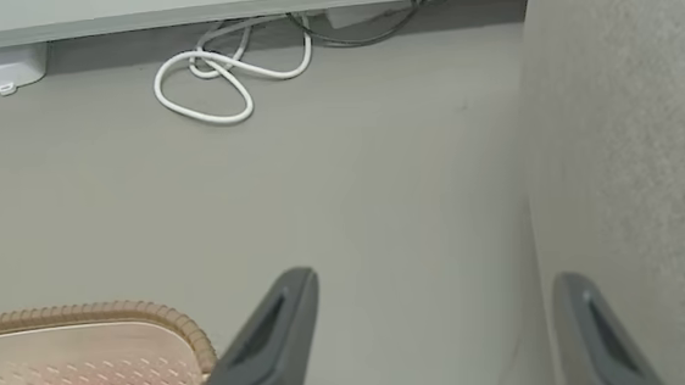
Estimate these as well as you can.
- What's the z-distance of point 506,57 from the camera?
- 70.8 centimeters
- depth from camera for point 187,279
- 57.8 centimeters
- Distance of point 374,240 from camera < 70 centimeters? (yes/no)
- yes
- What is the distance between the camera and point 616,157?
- 21.2 centimeters
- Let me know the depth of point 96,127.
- 75.0 centimeters
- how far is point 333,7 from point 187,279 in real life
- 38.8 centimeters
